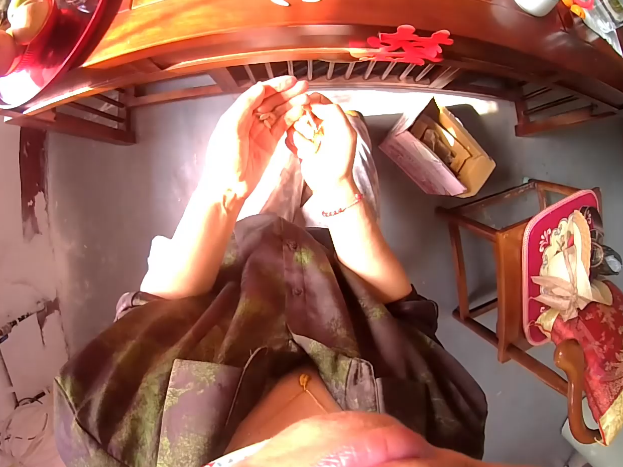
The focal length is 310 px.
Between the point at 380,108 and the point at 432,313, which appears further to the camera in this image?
the point at 380,108

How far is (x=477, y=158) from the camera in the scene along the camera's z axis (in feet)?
2.775

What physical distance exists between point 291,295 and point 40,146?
1337 mm

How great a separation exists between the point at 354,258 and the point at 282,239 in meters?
0.098

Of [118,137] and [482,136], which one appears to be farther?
[482,136]

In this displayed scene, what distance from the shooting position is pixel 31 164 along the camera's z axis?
2.827 feet

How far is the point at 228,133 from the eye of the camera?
11.67 inches

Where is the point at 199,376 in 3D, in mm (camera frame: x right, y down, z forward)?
(-75, 102, 190)

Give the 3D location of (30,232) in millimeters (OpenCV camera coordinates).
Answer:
(-1125, 9, 862)

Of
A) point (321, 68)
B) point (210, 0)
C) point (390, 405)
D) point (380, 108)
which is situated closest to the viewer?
point (390, 405)

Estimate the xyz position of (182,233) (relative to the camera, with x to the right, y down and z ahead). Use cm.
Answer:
(-15.2, 0.1, 34.4)

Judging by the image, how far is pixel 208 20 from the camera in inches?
12.30

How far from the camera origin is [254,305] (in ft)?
0.979

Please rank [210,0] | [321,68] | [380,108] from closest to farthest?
1. [210,0]
2. [321,68]
3. [380,108]

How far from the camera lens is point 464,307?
1.024 meters

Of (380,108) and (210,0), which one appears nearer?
(210,0)

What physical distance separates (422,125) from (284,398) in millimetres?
868

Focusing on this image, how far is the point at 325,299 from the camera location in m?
0.331

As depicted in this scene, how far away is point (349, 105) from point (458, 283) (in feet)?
2.412

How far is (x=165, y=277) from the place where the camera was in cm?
35.1

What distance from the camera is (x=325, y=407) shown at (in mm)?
213

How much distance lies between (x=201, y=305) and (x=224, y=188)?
137 millimetres

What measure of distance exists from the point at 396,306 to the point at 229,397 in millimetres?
263
